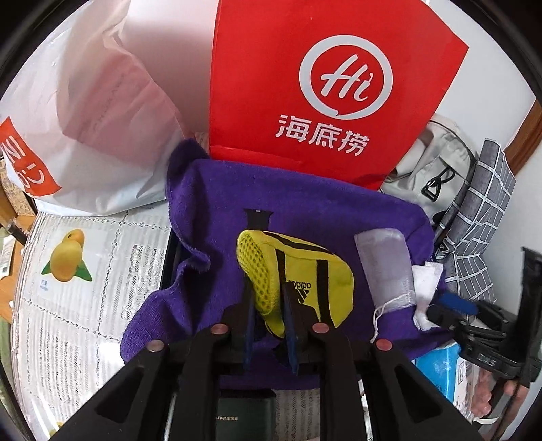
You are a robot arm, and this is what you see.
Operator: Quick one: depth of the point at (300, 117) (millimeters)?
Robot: 168 millimeters
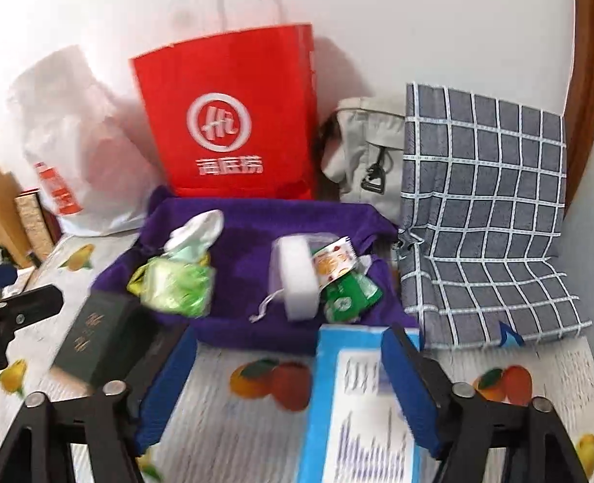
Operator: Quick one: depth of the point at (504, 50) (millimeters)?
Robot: 323 millimeters
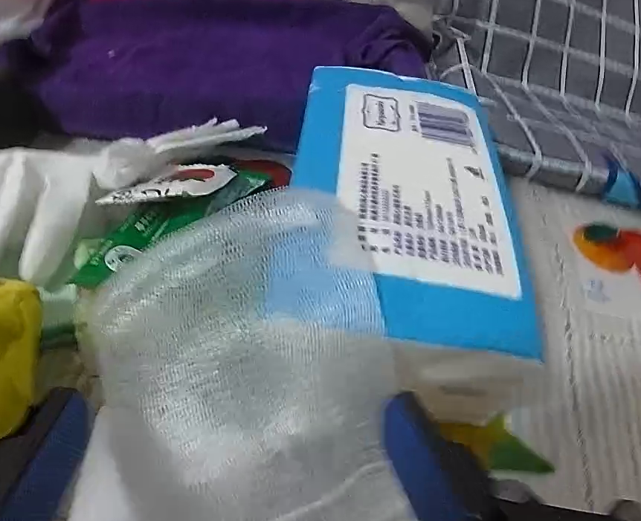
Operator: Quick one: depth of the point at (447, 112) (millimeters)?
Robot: 203 millimeters
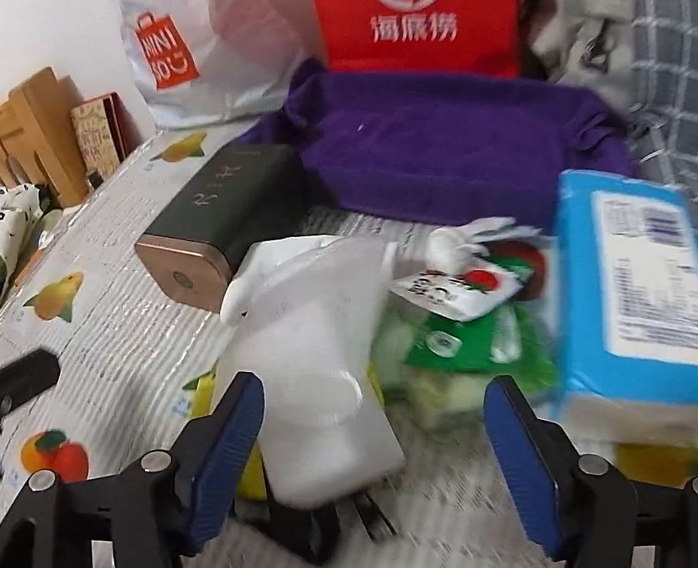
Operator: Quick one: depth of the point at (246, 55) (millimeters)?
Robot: 413 millimeters
